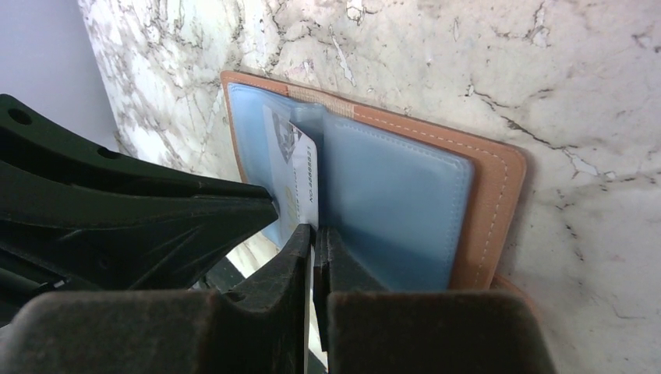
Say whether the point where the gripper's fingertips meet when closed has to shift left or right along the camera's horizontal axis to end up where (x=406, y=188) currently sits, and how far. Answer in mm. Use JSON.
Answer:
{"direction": "right", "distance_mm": 31}

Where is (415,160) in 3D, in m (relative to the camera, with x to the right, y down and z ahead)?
(0.025, -0.009, 0.105)

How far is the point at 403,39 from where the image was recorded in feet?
0.332

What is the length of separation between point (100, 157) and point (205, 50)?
0.321 feet

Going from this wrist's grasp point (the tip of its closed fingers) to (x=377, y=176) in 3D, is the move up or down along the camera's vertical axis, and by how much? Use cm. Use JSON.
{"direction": "up", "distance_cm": 2.3}

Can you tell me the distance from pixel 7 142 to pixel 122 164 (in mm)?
38

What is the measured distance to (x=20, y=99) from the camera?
1.704 ft

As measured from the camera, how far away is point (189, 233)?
0.524 feet

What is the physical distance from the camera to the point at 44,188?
0.391ft

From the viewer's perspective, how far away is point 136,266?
15.5 centimetres

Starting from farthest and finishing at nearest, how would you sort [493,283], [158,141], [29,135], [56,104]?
[56,104] > [158,141] > [29,135] > [493,283]

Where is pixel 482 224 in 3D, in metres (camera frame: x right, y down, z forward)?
(0.042, 0.010, 0.096)

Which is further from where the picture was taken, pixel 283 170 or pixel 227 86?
pixel 227 86

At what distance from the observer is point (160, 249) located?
15.7 centimetres

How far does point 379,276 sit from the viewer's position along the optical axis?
136 mm

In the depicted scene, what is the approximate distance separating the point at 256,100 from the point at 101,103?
57.5cm

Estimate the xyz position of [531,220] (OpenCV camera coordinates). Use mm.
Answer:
(53, 8, 90)

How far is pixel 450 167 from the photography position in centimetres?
9.6

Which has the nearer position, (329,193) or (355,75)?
(355,75)

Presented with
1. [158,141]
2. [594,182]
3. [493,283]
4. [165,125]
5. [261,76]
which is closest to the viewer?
[594,182]

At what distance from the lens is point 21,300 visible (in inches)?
4.95

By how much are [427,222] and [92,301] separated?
9.3 centimetres

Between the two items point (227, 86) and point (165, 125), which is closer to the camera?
point (227, 86)

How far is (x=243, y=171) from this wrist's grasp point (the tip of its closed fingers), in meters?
0.075

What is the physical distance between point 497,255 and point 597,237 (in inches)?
0.94

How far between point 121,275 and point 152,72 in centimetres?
23.2

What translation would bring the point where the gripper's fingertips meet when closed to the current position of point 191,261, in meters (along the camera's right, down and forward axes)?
(-0.066, 0.019, 0.023)
